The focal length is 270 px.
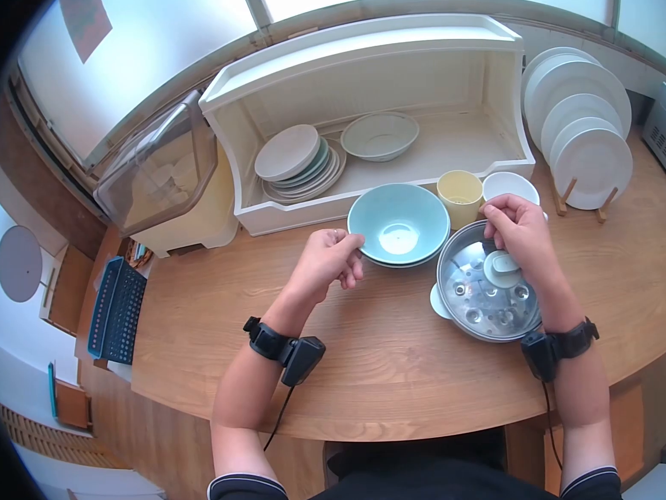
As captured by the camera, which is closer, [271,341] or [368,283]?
[271,341]

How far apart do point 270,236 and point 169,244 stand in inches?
11.92

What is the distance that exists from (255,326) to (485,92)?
2.141 feet

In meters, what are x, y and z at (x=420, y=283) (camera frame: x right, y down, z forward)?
(0.135, 0.052, 0.389)

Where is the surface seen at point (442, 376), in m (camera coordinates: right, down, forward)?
(0.144, 0.174, 0.309)

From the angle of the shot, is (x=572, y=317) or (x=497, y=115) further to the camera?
(x=497, y=115)

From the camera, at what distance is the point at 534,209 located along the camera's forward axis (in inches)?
9.51

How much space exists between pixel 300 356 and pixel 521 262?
0.915ft

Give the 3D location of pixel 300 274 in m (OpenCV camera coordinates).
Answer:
(-0.039, 0.028, 0.311)

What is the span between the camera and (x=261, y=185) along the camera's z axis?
0.58 meters

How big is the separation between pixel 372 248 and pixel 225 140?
1.149 ft

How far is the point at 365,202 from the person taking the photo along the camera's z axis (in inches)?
16.02

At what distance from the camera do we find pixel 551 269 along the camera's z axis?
0.699 ft

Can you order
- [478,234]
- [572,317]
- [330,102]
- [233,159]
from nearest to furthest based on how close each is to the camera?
[572,317], [478,234], [233,159], [330,102]

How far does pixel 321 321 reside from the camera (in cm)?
41.0

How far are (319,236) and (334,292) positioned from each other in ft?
0.40

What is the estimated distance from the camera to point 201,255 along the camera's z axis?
0.57 metres

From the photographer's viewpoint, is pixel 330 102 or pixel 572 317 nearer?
pixel 572 317

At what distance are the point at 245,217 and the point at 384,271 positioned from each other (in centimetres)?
28.5

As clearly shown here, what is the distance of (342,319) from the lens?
399 mm

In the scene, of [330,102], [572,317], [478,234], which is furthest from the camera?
[330,102]

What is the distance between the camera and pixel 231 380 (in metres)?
0.28

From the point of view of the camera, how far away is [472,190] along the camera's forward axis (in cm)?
47.6
